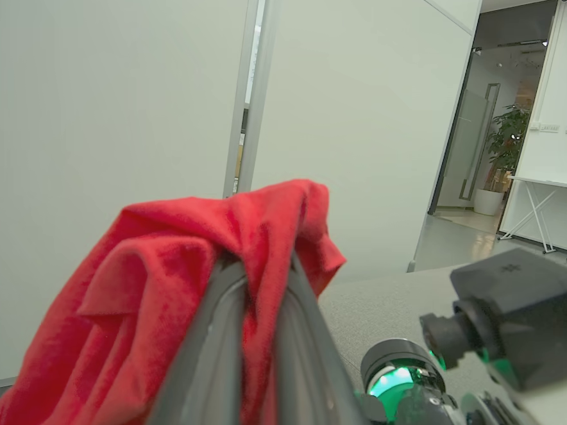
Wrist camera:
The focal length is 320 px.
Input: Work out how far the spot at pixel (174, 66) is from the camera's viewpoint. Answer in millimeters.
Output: 661 mm from the camera.
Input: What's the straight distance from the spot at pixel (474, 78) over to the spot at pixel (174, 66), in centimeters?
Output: 462.4 cm
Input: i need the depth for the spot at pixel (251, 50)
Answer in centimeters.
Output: It's 76.9 cm away.
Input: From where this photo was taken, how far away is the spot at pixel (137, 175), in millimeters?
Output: That's 673 mm.
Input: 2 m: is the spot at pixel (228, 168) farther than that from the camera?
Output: No
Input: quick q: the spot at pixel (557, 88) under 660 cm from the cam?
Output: Yes
